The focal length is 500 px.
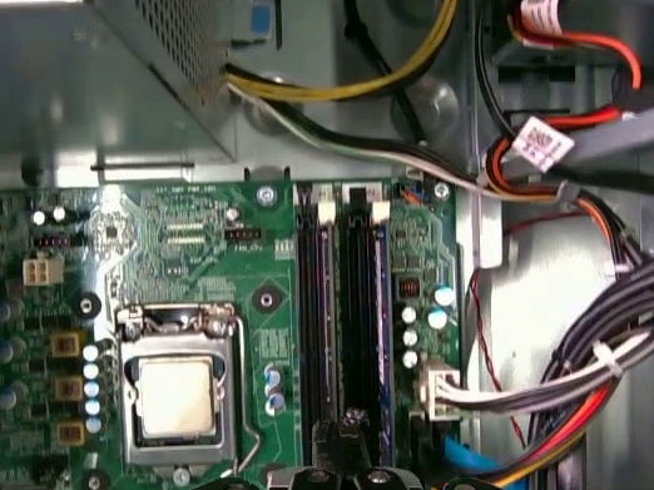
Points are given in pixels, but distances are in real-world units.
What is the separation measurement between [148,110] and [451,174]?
12.3 centimetres

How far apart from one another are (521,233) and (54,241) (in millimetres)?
203

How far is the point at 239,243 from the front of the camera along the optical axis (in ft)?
0.677

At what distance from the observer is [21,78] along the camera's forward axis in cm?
9.3

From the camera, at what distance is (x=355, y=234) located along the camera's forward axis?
0.653ft

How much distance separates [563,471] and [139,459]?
159 mm

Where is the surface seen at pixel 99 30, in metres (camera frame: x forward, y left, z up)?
(0.074, 0.035, 0.033)

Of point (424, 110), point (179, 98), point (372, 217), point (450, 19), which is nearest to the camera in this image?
point (179, 98)

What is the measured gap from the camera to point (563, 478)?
0.161 meters

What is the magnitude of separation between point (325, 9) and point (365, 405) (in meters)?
0.170

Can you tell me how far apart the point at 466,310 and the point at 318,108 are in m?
0.110

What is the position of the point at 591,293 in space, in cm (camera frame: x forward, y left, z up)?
(23.3, -12.3, -2.3)

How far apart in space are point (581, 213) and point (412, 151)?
0.085 m

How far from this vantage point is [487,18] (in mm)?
214

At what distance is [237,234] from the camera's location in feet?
0.667

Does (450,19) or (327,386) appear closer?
(450,19)

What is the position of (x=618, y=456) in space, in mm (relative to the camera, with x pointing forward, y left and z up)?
(236, -138, -100)

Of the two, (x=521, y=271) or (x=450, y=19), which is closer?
(x=450, y=19)

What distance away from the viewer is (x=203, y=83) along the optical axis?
0.145 m

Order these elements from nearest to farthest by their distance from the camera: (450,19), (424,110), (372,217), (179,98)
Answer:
1. (179,98)
2. (450,19)
3. (372,217)
4. (424,110)

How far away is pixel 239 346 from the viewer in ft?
0.675

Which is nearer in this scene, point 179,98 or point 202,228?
point 179,98

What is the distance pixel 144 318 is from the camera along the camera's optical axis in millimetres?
201
